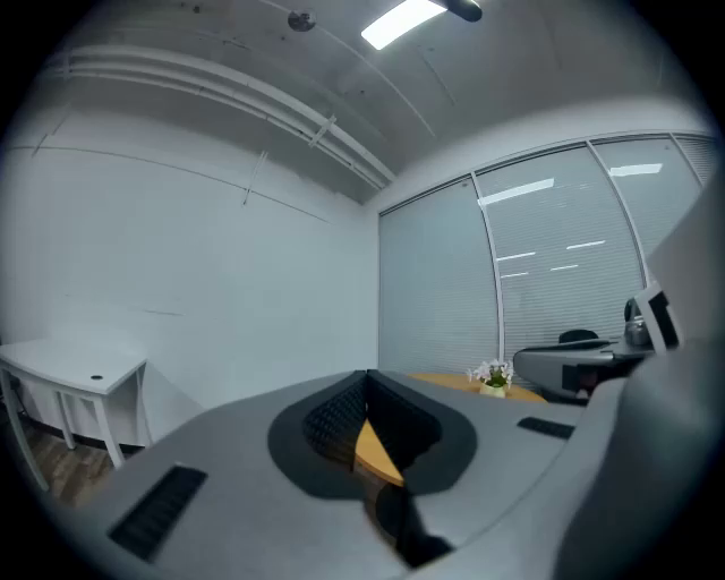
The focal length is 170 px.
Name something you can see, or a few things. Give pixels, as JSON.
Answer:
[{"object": "white desk", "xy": [74, 368]}]

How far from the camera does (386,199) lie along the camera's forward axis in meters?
1.822

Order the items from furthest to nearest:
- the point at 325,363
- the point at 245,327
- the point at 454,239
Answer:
the point at 325,363 > the point at 454,239 > the point at 245,327

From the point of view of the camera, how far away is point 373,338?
1634 mm

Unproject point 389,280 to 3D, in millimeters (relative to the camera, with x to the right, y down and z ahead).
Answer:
(243, -84, 1655)

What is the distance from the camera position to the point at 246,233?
111.6cm

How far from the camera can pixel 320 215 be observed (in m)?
1.613

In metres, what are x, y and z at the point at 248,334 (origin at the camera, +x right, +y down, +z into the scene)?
(-0.814, 0.324, 1.050)

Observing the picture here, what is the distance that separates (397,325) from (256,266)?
126.1 cm

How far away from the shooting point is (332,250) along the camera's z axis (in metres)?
1.664

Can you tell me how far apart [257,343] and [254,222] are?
0.930 m

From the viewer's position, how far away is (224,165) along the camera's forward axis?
986mm

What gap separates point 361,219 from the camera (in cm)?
203.4

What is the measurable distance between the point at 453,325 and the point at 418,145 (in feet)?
6.572

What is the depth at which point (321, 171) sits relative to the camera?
1.684 metres

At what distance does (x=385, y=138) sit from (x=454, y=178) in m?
1.095

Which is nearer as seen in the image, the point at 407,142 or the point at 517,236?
the point at 517,236

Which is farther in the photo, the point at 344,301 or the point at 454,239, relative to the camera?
the point at 344,301
